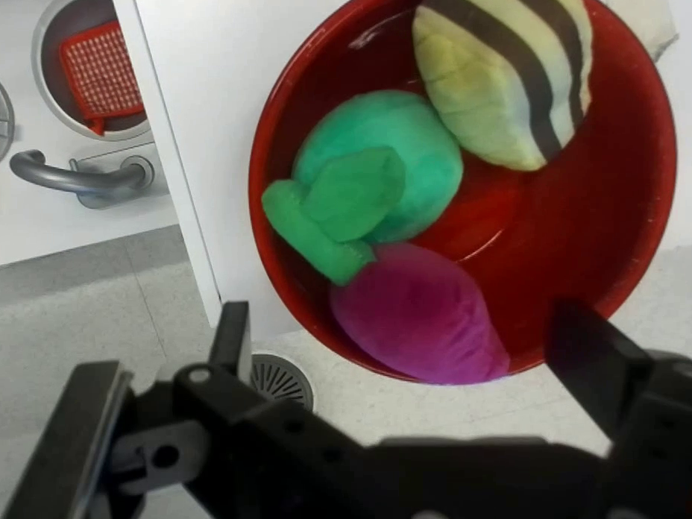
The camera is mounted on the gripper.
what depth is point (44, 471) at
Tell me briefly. Its depth is about 83 mm.
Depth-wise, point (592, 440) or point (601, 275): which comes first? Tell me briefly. Point (601, 275).
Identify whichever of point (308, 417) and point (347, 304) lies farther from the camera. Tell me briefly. That's point (347, 304).
